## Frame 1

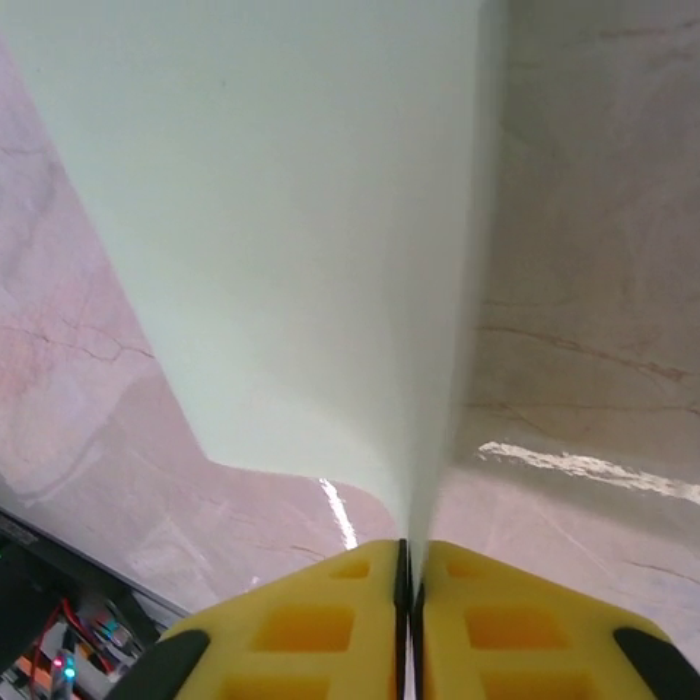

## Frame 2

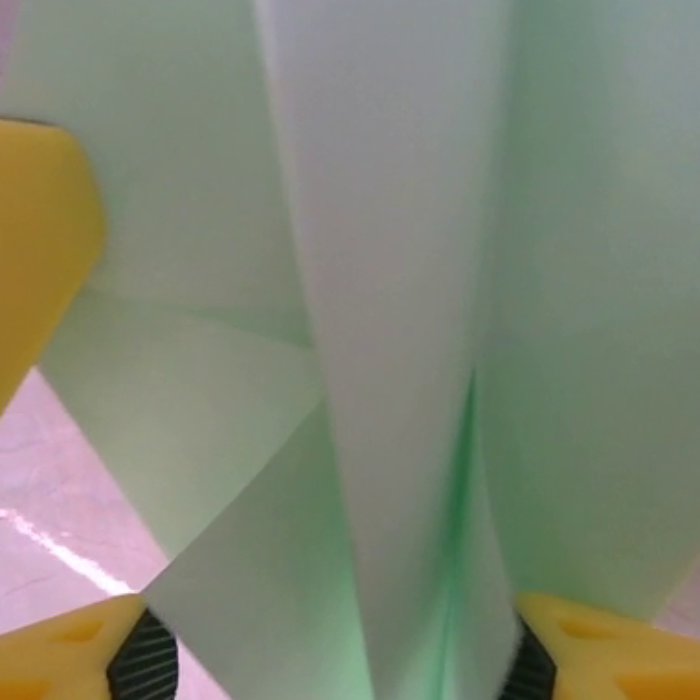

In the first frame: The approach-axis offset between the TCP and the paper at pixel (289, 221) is 2.4 centimeters.
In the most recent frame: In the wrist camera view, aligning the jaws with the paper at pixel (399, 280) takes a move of 0.8 centimeters right and 4.3 centimeters up.
